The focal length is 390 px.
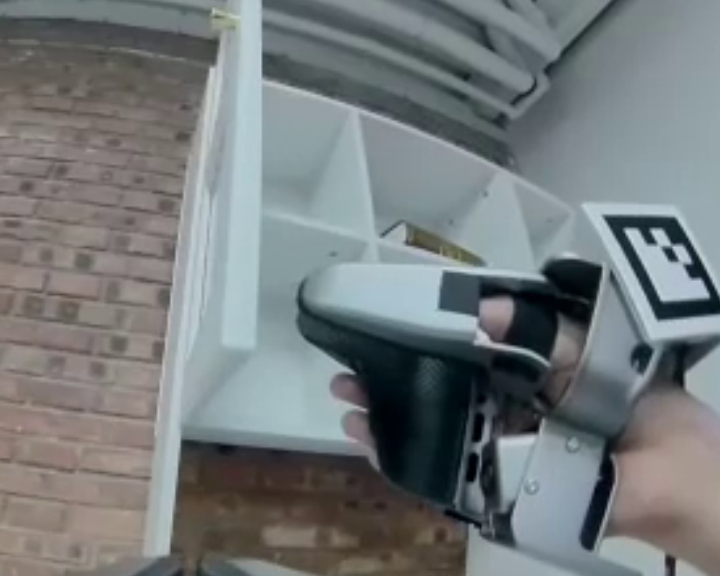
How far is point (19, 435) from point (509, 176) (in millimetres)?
1219

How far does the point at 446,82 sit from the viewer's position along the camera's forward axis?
1.50m

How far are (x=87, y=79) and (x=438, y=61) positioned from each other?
1.17 meters

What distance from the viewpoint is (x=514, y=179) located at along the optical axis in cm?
104.5

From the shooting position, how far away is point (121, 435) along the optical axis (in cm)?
59.6

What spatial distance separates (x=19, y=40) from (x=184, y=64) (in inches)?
20.81

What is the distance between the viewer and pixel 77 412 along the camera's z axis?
0.57m

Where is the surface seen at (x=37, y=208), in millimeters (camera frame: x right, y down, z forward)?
(-675, -215, 681)

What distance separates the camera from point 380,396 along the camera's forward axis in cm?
19.8

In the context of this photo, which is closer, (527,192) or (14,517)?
(14,517)

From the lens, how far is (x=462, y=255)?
0.81 metres

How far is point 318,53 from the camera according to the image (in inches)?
53.84

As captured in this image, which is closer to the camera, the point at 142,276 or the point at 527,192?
the point at 142,276

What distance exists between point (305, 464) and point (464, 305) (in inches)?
28.12

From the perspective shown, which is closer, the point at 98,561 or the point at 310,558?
the point at 98,561

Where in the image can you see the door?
(221, 226)

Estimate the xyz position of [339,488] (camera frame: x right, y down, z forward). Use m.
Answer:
(-0.022, 0.420, 0.797)

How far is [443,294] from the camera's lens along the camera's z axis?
0.572 ft
